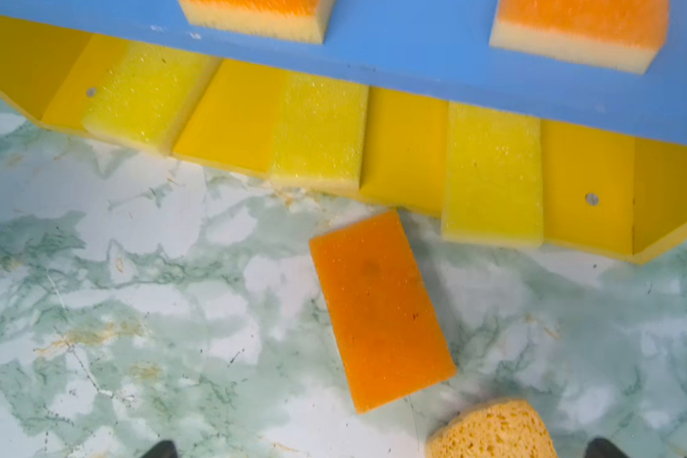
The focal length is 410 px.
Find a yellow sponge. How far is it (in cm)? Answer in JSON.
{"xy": [493, 201], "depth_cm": 29.9}
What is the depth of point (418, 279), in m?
0.291
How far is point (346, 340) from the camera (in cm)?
27.7
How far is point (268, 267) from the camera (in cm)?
31.6
